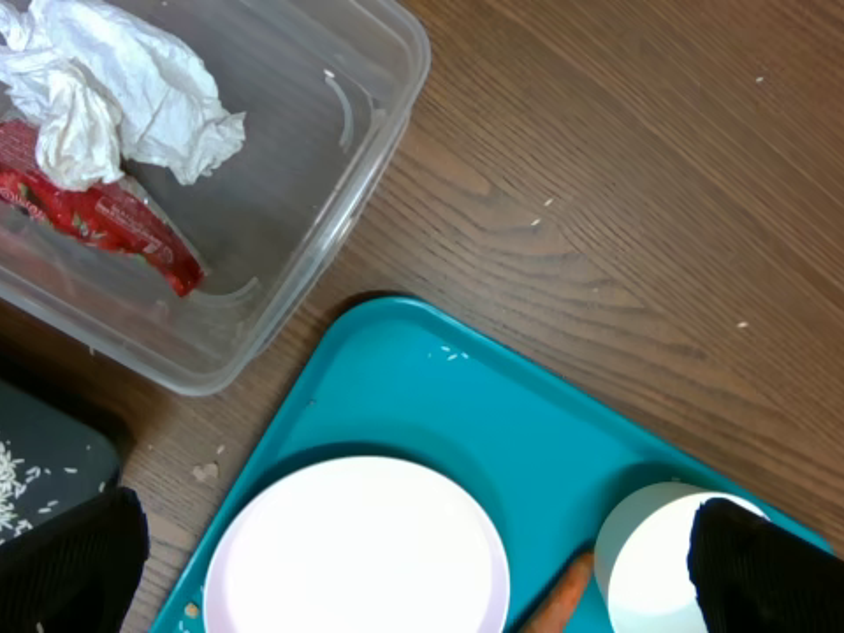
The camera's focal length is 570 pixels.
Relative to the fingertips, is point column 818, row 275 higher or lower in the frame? In the frame, point column 818, row 275 appears higher than the fingertips.
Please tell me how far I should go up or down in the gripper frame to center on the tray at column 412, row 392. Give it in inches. In the gripper frame, the vertical correction needed to align with the tray at column 412, row 392 is 5.0 in down.
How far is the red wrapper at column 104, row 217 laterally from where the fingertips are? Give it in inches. Around 6.3 in to the left.
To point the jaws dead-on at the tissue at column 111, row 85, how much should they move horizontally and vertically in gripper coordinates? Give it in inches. Move the gripper 5.9 in to the left and 2.1 in up.
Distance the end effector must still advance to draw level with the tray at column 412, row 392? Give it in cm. The tray at column 412, row 392 is 23.1 cm ahead.
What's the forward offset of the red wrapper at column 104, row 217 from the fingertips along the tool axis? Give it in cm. Around 21.0 cm to go.
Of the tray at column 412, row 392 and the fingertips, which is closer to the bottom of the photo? The fingertips are nearer the bottom of the photo than the tray at column 412, row 392.
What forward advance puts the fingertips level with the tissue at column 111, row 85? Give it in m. 0.225 m.
